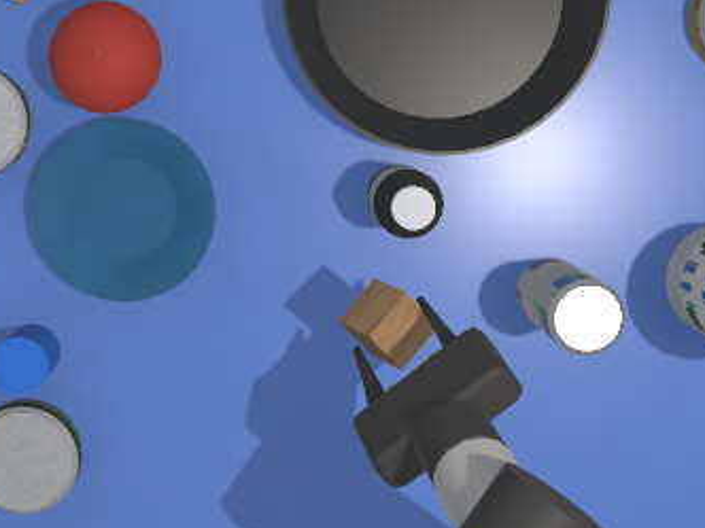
What is the distance between the camera and pixel (194, 238)? Measure in inches. Return JSON.
=> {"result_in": 42.1}
What is the distance between the camera and pixel (351, 119)? Measure in inches. Return JSON.
=> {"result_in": 40.8}
What is the distance between the camera and pixel (134, 22)? Measure in inches. Return JSON.
=> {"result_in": 39.4}
What is the distance between the camera and pixel (466, 160)? Measure in inches. Return JSON.
=> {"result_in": 42.8}
What is the distance between the camera and pixel (11, 83)? Measure in inches. Return JSON.
=> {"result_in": 40.6}
What is the distance between the camera and pixel (478, 102)? Measure in inches. Return JSON.
=> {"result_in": 42.5}
At what distance from the camera does pixel (107, 20) appear? Measure in inches. Return JSON.
=> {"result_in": 39.0}
